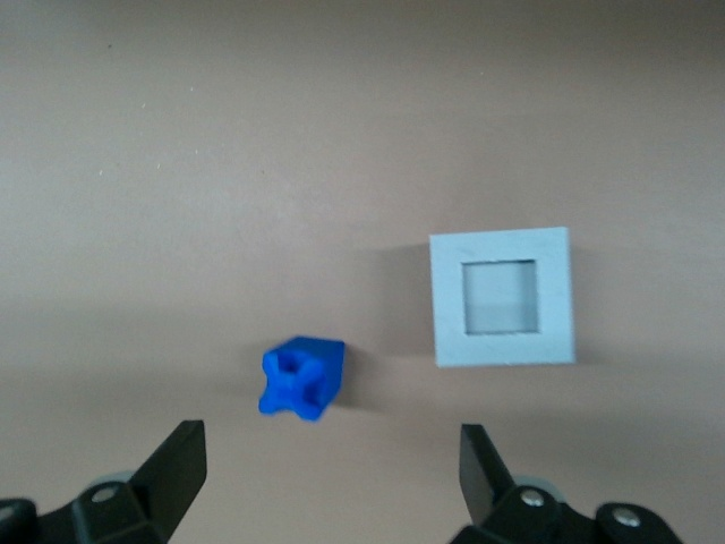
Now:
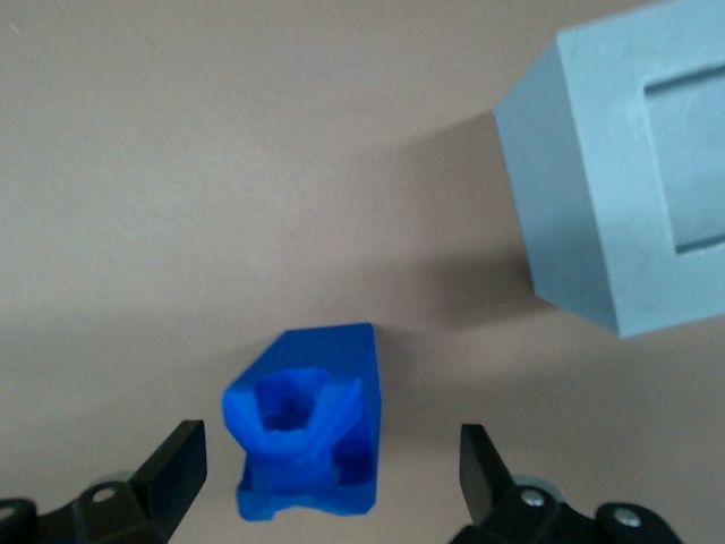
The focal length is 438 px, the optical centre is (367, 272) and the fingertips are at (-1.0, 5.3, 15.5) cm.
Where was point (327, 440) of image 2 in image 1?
[303, 382]
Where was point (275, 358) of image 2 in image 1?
[290, 346]
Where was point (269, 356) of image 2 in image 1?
[287, 345]
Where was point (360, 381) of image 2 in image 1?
[326, 363]
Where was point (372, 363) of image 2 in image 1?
[338, 361]
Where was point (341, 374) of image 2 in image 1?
[317, 357]
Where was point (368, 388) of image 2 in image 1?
[330, 368]
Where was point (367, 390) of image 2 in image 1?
[329, 369]
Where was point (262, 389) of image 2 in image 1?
[281, 356]
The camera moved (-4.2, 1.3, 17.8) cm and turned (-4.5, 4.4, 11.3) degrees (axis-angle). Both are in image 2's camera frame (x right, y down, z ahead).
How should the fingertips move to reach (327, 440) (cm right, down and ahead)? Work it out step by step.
Match in image 1: (303, 382)
Lens distortion: small
Without the rotation = (303, 382) rotated by (4.5, -4.4, -11.3) degrees = (289, 361)
Shift in y = 361 − 440 = -79 px
Pixels from centre = 361 − 272 = 89 px
Depth = (focal length × move down − pixels from centre × move ahead) ÷ shift = (438 × 1.3 − 89 × 17.8) ÷ (-79) = (569.4 − 1584.2) ÷ (-79) = -1014.8 ÷ (-79) = 12.8 cm
Right of the camera = (x − centre x) × depth ÷ focal length = (327 − 367) × 12.8 ÷ 438 = -1.2 cm
Down from the camera = (y − centre y) × depth ÷ focal length = (440 − 272) × 12.8 ÷ 438 = 4.9 cm
From the fingertips = (right, down, depth) − fingertips = (-1.2, 4.9, 12.8) − (-1.0, 5.3, 15.5) = (-0.2, -0.4, -2.7) cm
Would the fingertips close on that exact spot? maybe
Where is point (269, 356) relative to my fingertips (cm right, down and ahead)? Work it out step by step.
Match in image 1: (287, 345)
Lens distortion: small
Without the rotation = (287, 345) rotated by (4.5, -4.4, -11.3) degrees = (266, 329)
Shift in y = 329 − 356 = -27 px
Pixels from centre = 329 − 272 = 57 px
Depth = (focal length × move down − pixels from centre × move ahead) ÷ shift = (438 × 1.3 − 57 × 17.8) ÷ (-27) = (569.4 − 1014.6) ÷ (-27) = -445.2 ÷ (-27) = 16.5 cm
Right of the camera = (x − centre x) × depth ÷ focal length = (269 − 367) × 16.5 ÷ 438 = -3.7 cm
Down from the camera = (y − centre y) × depth ÷ focal length = (356 − 272) × 16.5 ÷ 438 = 3.2 cm
From the fingertips = (right, down, depth) − fingertips = (-3.7, 3.2, 16.5) − (-1.0, 5.3, 15.5) = (-2.7, -2.1, 1.0) cm
Would the fingertips close on that exact spot? no
